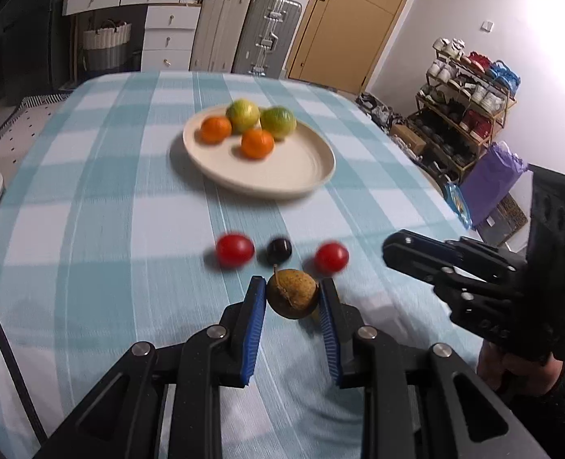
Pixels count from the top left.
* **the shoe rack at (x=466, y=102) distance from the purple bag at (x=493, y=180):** 68.2cm
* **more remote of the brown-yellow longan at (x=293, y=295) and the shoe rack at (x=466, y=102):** the shoe rack
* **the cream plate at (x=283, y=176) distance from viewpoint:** 34.4cm
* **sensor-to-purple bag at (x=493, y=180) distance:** 122.5cm
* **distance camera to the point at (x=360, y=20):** 185.5cm
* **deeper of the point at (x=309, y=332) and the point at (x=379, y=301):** the point at (x=379, y=301)
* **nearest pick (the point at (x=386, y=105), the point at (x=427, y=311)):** the point at (x=427, y=311)
